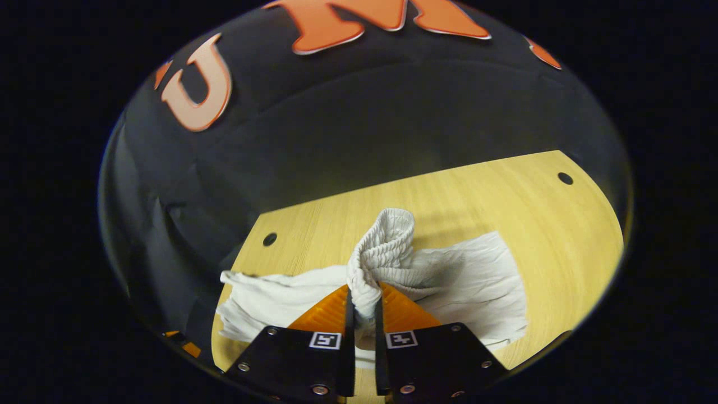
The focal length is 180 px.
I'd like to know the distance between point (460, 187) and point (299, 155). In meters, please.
roughly 0.406 m
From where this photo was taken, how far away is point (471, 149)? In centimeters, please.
I'd estimate 38.2 cm.
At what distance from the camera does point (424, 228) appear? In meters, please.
Somewhere near 0.322 m.
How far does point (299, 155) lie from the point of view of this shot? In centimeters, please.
Approximately 42.0 cm.
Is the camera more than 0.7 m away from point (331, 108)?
Nope
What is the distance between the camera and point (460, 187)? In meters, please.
The depth is 0.374 m.
